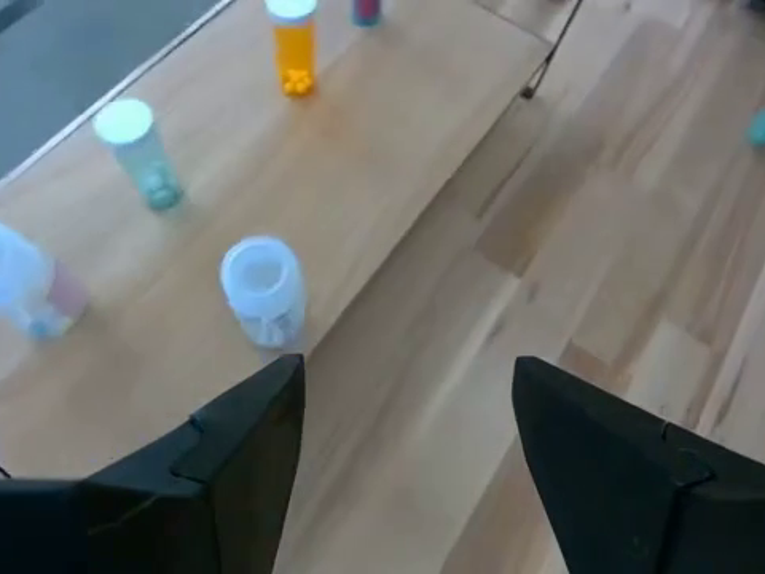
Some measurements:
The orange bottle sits 0.280 metres from the camera.
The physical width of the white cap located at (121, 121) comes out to 0.026 metres.
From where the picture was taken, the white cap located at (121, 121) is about 0.233 metres away.
